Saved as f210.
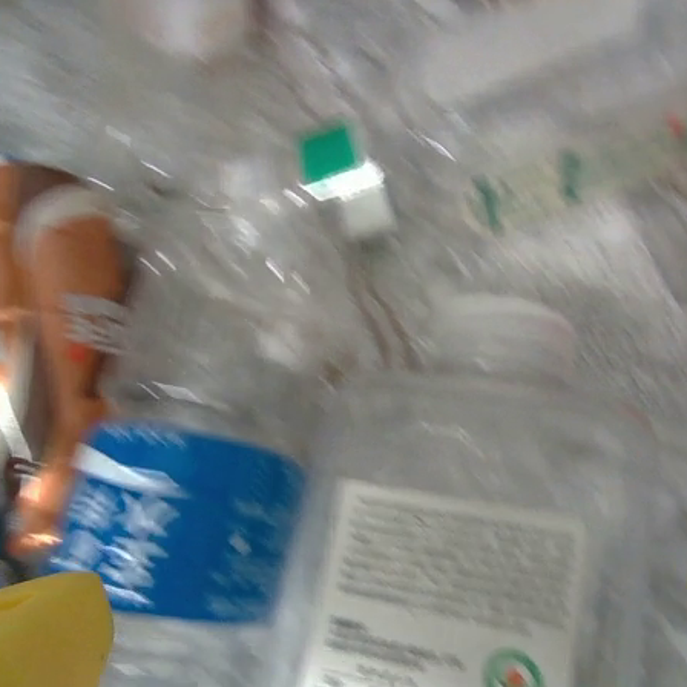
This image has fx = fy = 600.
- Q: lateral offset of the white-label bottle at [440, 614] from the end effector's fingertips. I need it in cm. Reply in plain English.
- Estimate: 1 cm to the right.
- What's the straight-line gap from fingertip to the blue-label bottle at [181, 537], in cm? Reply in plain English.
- My estimate: 8 cm.
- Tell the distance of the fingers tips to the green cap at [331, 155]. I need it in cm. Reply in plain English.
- The fingertips are 14 cm from the green cap at [331, 155].
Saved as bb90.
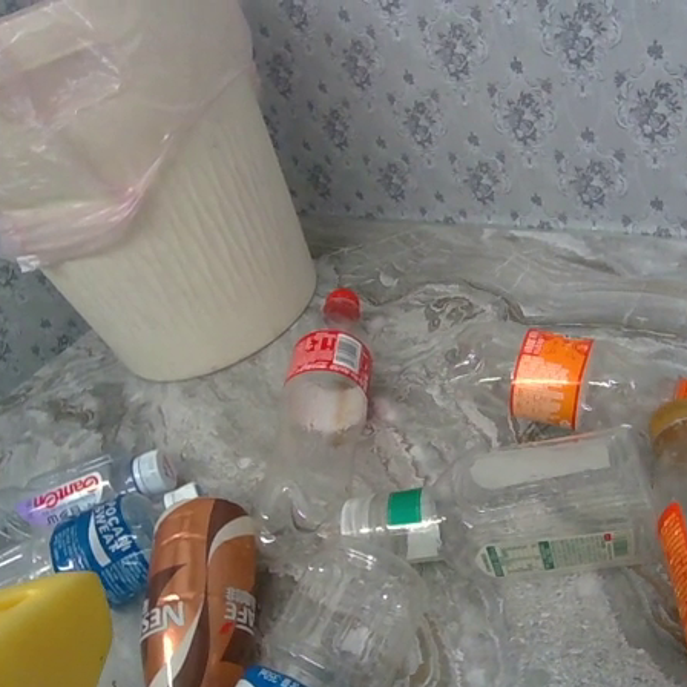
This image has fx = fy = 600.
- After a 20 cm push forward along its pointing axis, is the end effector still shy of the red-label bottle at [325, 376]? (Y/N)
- Y
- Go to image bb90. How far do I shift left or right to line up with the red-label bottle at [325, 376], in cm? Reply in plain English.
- Best guess: 5 cm to the left.
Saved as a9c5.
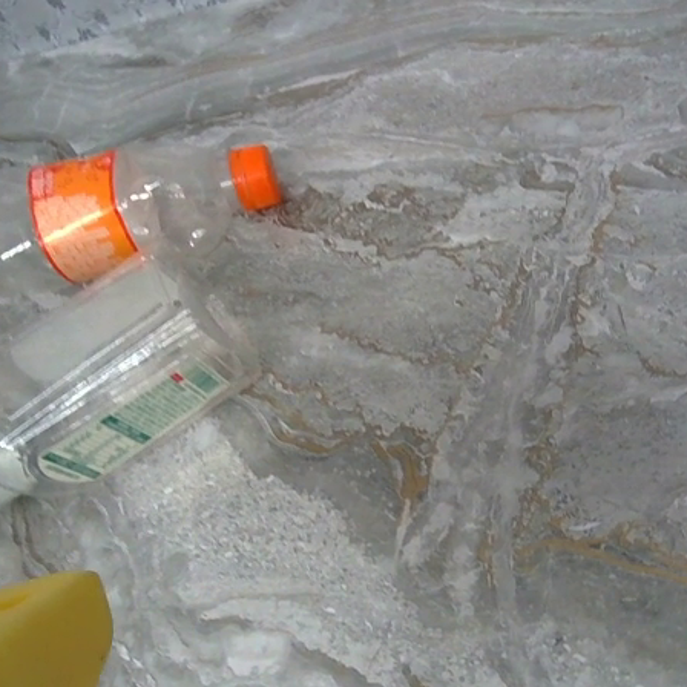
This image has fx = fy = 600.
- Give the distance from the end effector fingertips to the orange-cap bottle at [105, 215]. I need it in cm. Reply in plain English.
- Close to 25 cm.
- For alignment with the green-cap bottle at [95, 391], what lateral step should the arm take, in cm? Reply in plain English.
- 11 cm to the left, roughly.
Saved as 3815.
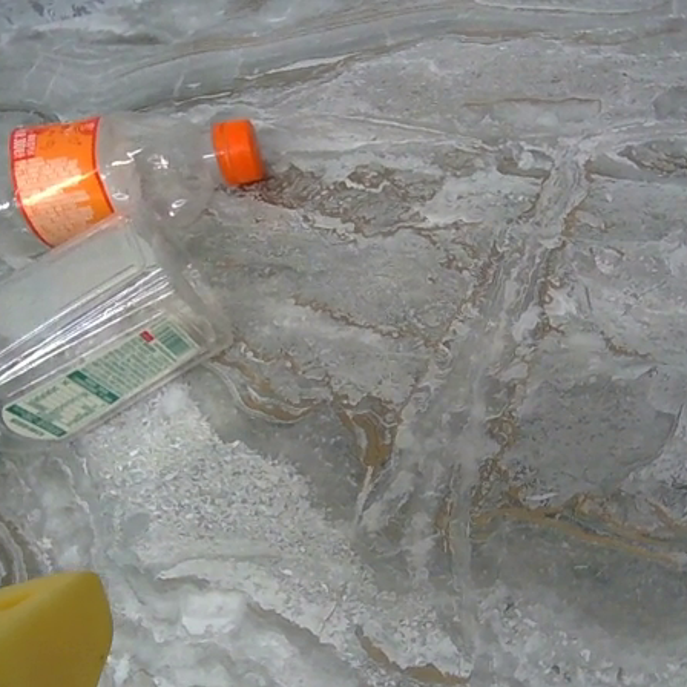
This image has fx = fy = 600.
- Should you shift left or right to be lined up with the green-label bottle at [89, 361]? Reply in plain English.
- Confirmed: left.
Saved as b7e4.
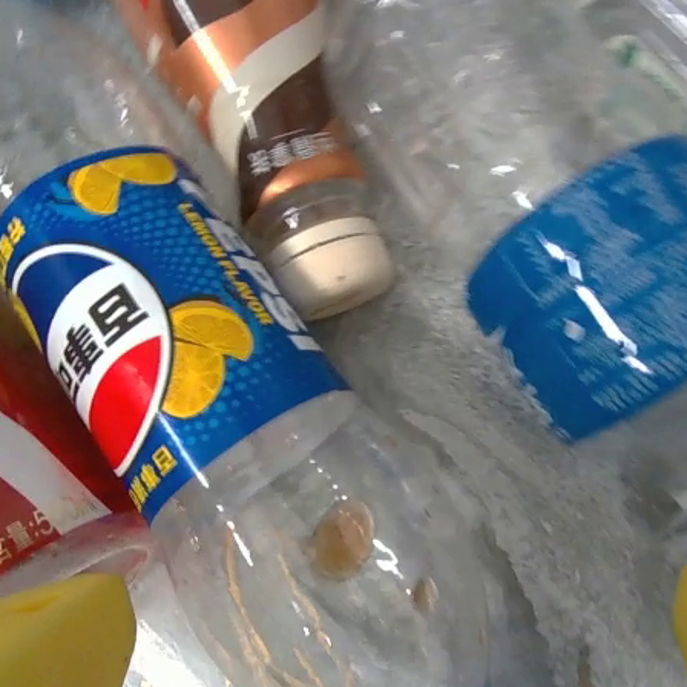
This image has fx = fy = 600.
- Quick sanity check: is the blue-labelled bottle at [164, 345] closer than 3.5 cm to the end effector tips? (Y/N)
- N
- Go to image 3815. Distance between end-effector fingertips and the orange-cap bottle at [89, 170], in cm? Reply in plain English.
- I estimate 27 cm.
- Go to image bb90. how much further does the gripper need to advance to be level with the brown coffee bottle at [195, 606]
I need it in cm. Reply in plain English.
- About 15 cm.
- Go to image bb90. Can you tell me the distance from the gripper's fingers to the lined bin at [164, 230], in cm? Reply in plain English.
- That's about 42 cm.
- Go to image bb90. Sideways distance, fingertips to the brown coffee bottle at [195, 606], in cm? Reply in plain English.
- Probably 10 cm to the left.
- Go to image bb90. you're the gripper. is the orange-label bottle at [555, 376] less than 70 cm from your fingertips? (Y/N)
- Y
